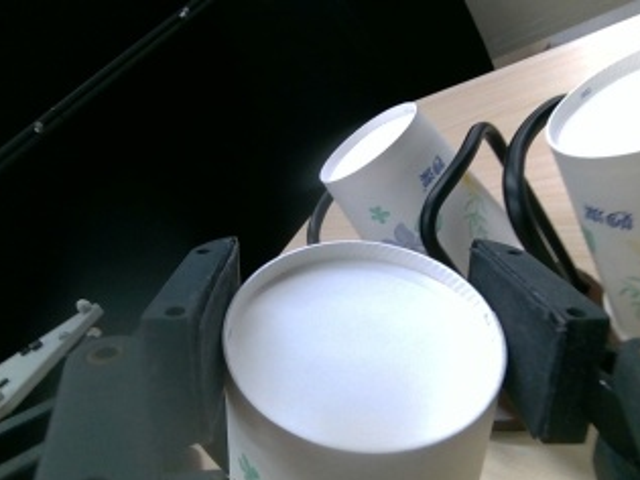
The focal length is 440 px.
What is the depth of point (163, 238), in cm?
121.1
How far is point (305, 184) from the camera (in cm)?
128.7
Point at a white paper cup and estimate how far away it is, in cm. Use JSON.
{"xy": [364, 336], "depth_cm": 8.7}
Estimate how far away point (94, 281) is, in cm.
115.3
